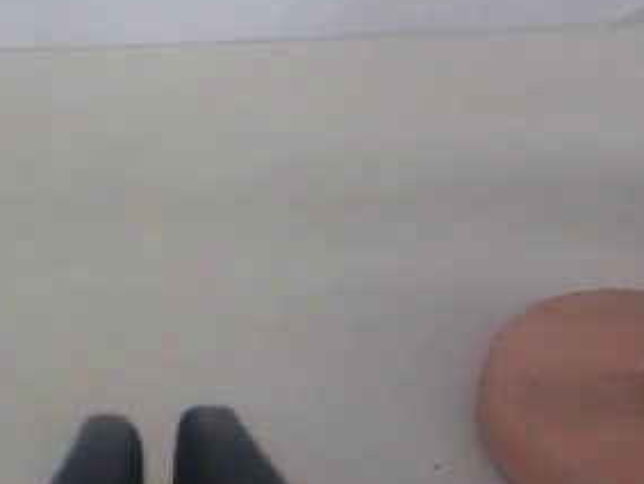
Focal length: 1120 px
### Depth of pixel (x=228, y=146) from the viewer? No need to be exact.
56 centimeters

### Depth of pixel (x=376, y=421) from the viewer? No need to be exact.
39 centimeters

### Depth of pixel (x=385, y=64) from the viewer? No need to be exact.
66 centimeters

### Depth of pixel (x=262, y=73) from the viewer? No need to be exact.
63 centimeters

